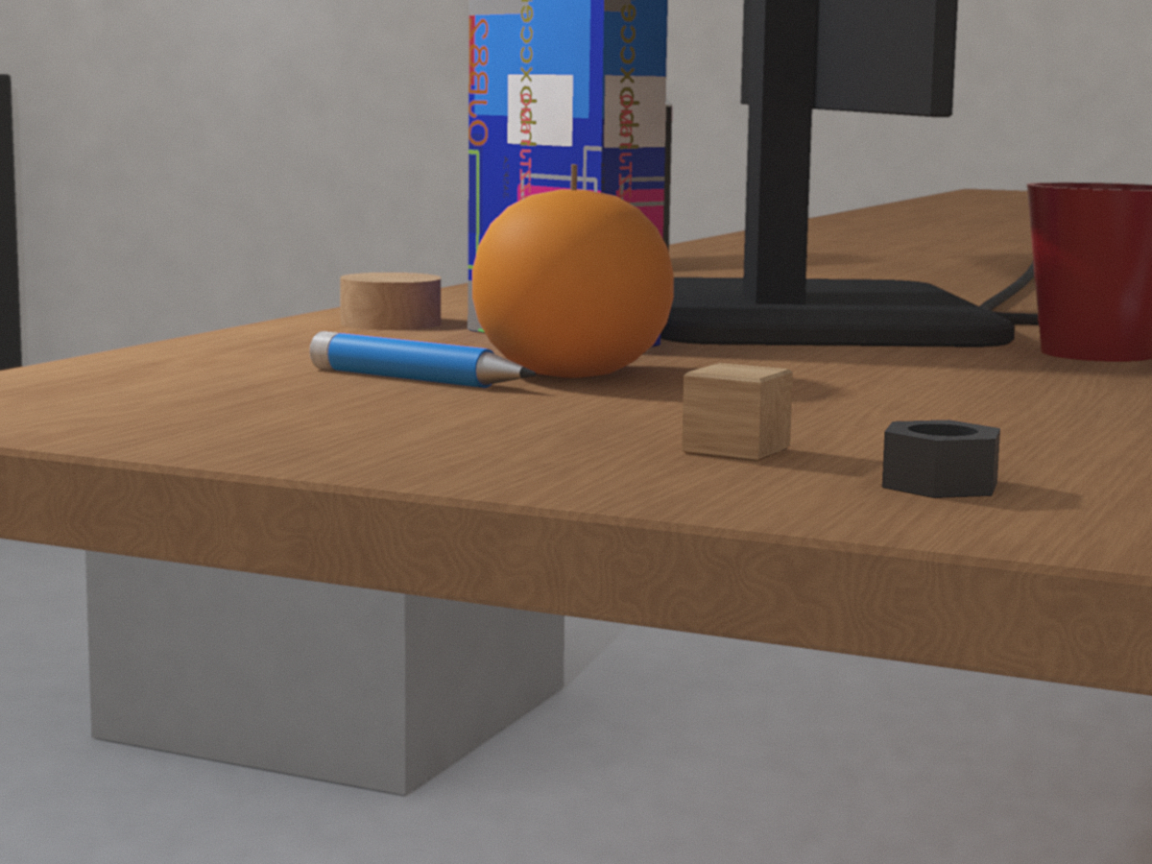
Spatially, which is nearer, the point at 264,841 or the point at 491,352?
the point at 491,352

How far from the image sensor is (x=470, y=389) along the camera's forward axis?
0.724 m

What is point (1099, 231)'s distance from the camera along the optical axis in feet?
2.652

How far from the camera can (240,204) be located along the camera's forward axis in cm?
347.6

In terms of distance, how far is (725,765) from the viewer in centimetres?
210.8

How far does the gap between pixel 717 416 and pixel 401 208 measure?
297.1cm

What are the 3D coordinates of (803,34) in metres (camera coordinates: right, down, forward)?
(0.111, -0.195, 0.917)

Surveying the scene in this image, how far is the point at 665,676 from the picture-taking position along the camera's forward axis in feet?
7.962

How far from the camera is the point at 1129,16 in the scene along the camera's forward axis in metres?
3.603

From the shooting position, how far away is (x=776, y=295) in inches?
36.99

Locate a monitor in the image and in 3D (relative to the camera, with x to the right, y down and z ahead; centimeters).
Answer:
[784, 90], at (10.3, -16.8, 92.1)

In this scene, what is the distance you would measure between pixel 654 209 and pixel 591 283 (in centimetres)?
13.4

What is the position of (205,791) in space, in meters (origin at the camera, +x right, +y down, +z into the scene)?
(-0.397, 0.385, 2.008)

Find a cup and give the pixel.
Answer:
(1092, 269)

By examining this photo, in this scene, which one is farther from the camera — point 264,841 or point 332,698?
point 332,698

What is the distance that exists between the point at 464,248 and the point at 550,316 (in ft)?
9.327

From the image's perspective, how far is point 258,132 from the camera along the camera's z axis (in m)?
3.456

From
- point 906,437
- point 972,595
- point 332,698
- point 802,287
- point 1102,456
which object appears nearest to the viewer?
point 972,595

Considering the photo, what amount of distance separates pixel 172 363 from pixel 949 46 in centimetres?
34.0
